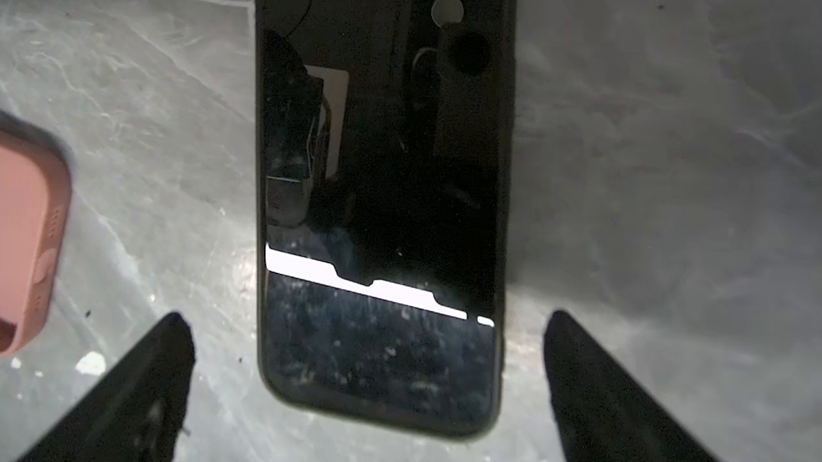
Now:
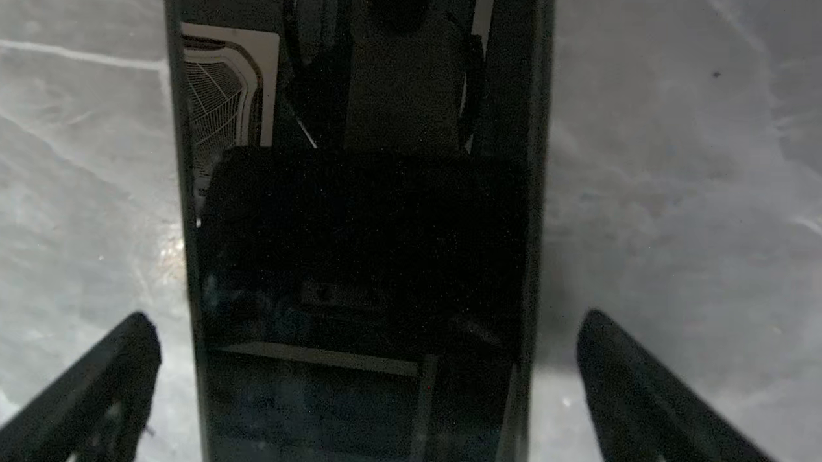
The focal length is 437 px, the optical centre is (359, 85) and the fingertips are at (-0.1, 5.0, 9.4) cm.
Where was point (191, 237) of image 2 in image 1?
[260, 129]
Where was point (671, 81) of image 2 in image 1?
[623, 13]
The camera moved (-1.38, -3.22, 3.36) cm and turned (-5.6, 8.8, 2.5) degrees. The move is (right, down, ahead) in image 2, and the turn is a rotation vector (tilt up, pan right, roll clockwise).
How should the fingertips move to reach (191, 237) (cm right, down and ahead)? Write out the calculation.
In image 1: (260, 129)
Lens distortion: small
With the camera's turn undone = (260, 129) rotated by (5.6, -8.8, -2.5) degrees = (188, 93)
Parallax in y = 93 - 237 = -144 px
Pixels from centre = 93 - 85 = 8 px
Depth = (focal length * move down - pixels from centre * move ahead) / parallax = (437 * (-3.22) - 8 * 3.36) / (-144) = (-1407.14 - 26.88) / (-144) = -1434.02 / (-144) = 10.0 cm
Right of the camera: about -3.9 cm
Down from the camera: about 3.3 cm
From the fingertips = (right, down, depth) - fingertips = (-3.9, 3.3, 10.0) - (-0.1, 5.0, 9.4) = (-3.8, -1.7, 0.6) cm
If I closed now, would that point be between the fingertips? maybe
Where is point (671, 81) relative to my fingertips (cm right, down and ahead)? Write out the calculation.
In image 1: (623, 13)
Lens distortion: small
With the camera's turn undone = (623, 13) rotated by (5.6, -8.8, -2.5) degrees = (539, -34)
Parallax in x = 539 - 671 = -132 px
Pixels from centre = 539 - 359 = 180 px
Depth = (focal length * move right - pixels from centre * move ahead) / parallax = (437 * (-1.38) - 180 * 3.36) / (-132) = (-603.06 - 604.8) / (-132) = -1207.86 / (-132) = 9.2 cm
Right of the camera = (x - centre x) * depth / focal length = (671 - 359) * 9.2 / 437 = 6.6 cm
Down from the camera = (y - centre y) * depth / focal length = (81 - 85) * 9.2 / 437 = -0.1 cm
From the fingertips = (right, down, depth) - fingertips = (6.6, -0.1, 9.2) - (-0.1, 5.0, 9.4) = (6.7, -5.1, -0.2) cm
If I closed now, would that point be between the fingertips? no
